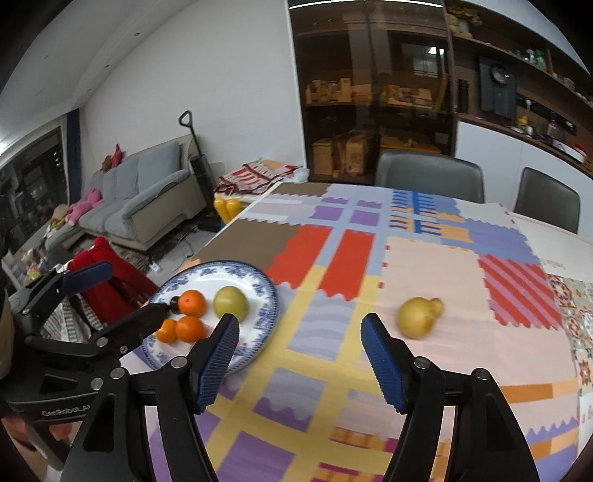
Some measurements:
1. Can you tell me which is farther away, the surface at 482,185 or the surface at 252,390?
The surface at 482,185
2. Can you tell me which is farther away, the surface at 227,192 or the surface at 387,442?
The surface at 227,192
3. Can you tell me which is farther away, the surface at 251,213 or the surface at 308,244?
The surface at 251,213
4. How far away does the surface at 261,350 sit from the point where this was shot? (Unit: mm)
258 mm
5. Using depth, how far is the surface at 387,442 from the surface at 482,185? (Unit: mm)
739 mm
